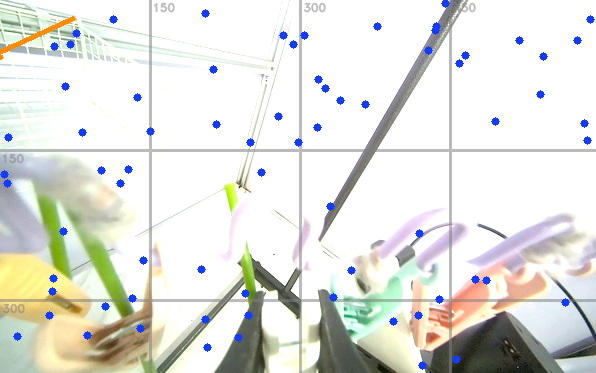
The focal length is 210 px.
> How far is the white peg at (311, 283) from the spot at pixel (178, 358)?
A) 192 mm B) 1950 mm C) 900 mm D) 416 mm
D) 416 mm
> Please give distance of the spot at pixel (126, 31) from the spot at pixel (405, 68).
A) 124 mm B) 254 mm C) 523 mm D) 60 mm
C) 523 mm
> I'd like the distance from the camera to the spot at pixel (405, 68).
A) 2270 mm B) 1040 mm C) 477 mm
C) 477 mm
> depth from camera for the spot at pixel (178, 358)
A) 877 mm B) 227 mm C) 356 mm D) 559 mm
C) 356 mm
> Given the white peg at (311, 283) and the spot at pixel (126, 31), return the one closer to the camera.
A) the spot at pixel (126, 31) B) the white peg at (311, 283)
B) the white peg at (311, 283)
